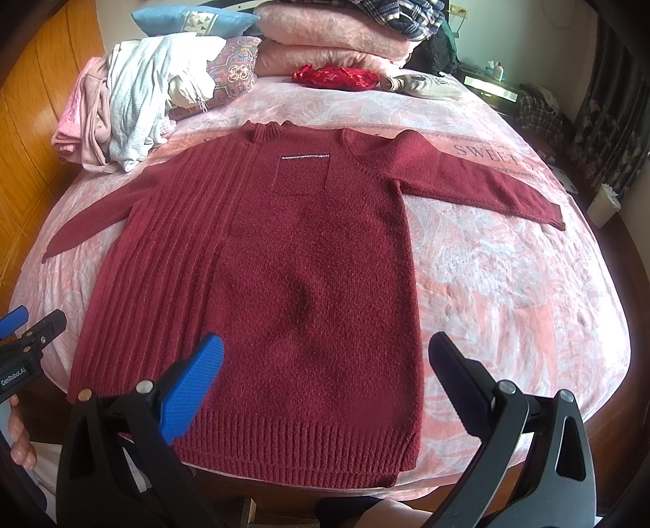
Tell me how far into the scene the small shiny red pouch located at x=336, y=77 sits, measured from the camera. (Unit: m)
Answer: 0.636 meters
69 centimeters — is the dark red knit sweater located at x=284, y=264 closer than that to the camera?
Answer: yes
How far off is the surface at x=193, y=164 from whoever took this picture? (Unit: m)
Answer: 0.419 meters
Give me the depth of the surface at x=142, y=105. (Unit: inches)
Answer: 15.7 inches
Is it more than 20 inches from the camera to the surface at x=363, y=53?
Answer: yes
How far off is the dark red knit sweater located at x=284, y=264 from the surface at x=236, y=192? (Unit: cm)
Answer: 16.6 centimeters
